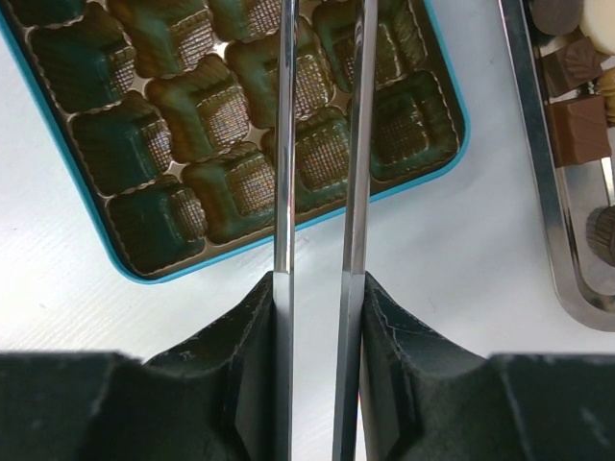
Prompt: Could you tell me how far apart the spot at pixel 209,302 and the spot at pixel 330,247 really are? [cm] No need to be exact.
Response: About 9 cm apart.

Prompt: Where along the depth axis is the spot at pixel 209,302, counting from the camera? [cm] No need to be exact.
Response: It's 27 cm away.

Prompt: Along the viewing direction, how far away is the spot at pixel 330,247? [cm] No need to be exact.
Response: The camera is 25 cm from the spot at pixel 330,247.

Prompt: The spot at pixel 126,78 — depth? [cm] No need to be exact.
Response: Approximately 24 cm.

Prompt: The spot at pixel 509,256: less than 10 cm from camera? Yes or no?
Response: no

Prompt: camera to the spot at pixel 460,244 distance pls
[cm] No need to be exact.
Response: Roughly 24 cm from the viewpoint.

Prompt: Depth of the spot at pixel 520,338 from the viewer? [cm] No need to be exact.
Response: The depth is 25 cm.

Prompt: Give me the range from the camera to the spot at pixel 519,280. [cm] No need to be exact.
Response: 24 cm.

